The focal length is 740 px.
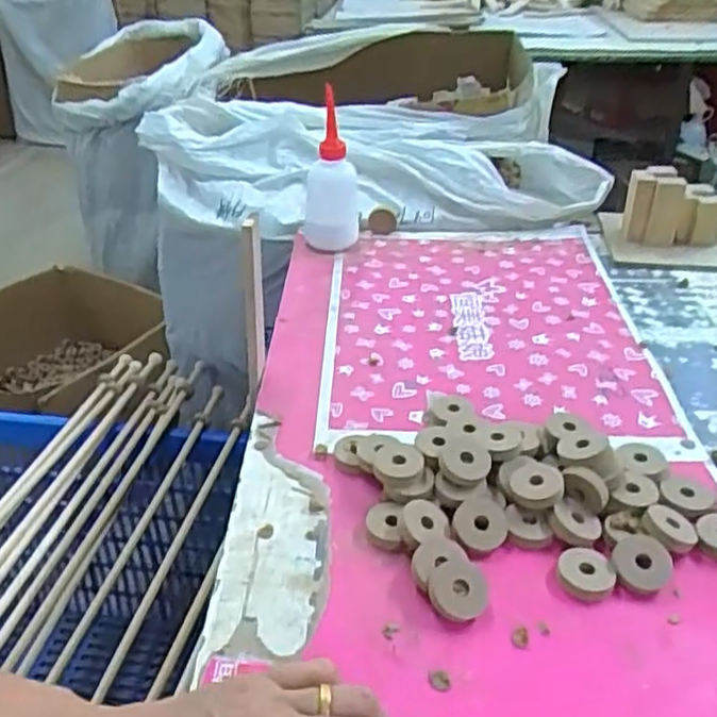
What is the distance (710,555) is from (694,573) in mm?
20

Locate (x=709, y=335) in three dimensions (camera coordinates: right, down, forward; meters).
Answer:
(0.330, -0.022, 0.694)

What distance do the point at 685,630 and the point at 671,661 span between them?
0.079 ft

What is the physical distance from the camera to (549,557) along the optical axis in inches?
18.55

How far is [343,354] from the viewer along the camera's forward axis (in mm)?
664

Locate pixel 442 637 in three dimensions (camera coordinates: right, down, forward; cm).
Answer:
(4.8, 16.2, 42.8)

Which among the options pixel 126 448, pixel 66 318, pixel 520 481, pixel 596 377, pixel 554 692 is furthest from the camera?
pixel 66 318

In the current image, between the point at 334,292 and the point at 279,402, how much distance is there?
0.18 metres

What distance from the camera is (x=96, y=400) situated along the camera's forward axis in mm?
1026

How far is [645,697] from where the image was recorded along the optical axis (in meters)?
0.40

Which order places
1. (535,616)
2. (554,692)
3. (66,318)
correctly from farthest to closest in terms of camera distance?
(66,318) > (535,616) > (554,692)

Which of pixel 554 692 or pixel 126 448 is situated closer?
pixel 554 692

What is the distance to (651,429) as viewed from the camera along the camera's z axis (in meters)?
0.58

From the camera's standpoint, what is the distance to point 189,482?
3.302 ft

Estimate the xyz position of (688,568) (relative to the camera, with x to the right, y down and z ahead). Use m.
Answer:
(0.208, 0.132, 0.464)

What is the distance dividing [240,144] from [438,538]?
0.67 metres

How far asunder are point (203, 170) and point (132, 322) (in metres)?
0.68

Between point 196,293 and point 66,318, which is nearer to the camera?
point 196,293

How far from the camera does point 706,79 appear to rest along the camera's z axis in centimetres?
207.5

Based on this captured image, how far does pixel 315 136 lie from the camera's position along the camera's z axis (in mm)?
979

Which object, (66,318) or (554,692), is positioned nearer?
(554,692)

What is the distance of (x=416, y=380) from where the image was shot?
0.64 m

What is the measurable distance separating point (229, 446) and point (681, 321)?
22.10 inches
